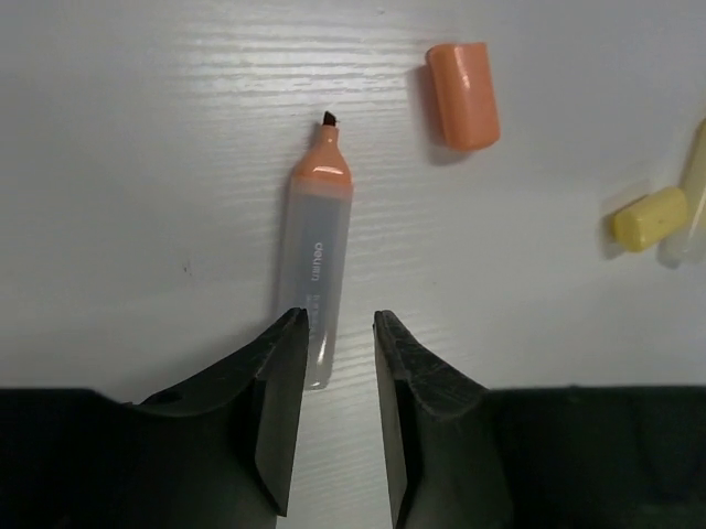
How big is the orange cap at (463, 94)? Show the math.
True size ≈ 3.9 cm
Opposite edges: (455, 44), (472, 148)
Apparent size = √((472 - 455)² + (148 - 44)²) = 105 px
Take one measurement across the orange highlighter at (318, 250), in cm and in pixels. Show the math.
True size ≈ 2.3 cm
Opposite edges: (284, 246), (344, 253)
Apparent size = √((344 - 284)² + (253 - 246)²) = 60 px
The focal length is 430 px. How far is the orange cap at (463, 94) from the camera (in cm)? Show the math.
Distance from the camera = focal length × true size / apparent size = 430 × 3.9 / 105 = 16.0 cm
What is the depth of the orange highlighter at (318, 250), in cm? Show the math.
Distance from the camera = focal length × true size / apparent size = 430 × 2.3 / 60 = 16.5 cm
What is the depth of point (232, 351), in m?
0.158
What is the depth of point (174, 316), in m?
0.149
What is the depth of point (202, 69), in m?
0.144
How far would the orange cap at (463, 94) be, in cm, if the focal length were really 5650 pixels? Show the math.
Distance from the camera = focal length × true size / apparent size = 5650 × 3.9 / 105 = 209.9 cm
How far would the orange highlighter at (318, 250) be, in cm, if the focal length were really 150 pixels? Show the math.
Distance from the camera = focal length × true size / apparent size = 150 × 2.3 / 60 = 5.8 cm
